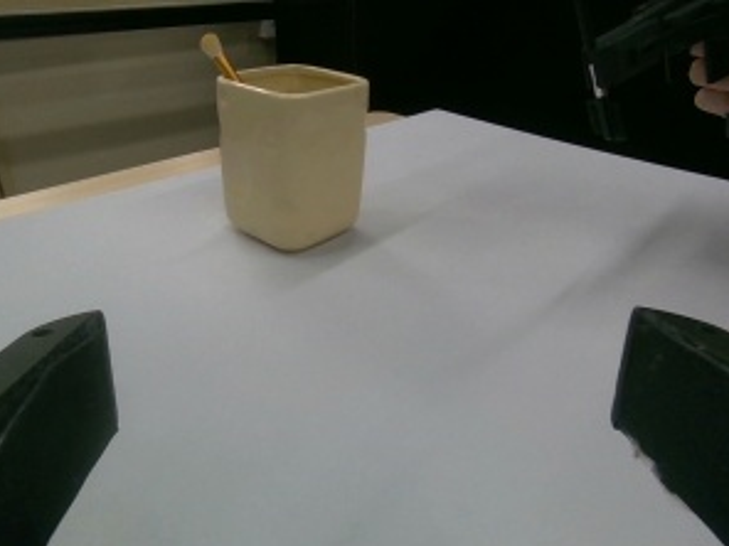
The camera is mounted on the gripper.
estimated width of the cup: 10 centimetres
